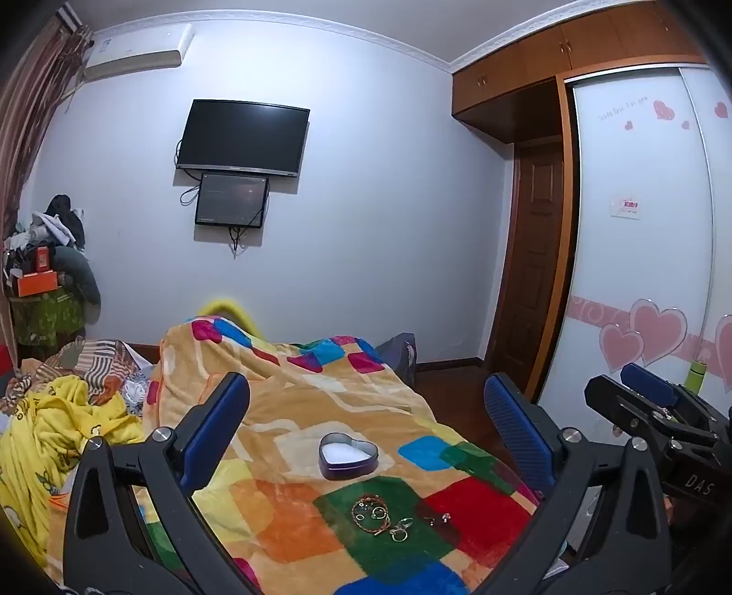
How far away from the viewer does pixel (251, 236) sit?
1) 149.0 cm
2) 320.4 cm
1)
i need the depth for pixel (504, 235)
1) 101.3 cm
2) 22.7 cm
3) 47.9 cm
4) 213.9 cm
4)
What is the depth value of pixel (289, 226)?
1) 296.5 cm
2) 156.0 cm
2)
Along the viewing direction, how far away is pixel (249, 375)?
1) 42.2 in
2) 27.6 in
2)
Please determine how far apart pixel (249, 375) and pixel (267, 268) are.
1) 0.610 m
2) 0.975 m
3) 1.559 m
2)
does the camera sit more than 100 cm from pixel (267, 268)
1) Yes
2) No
1)
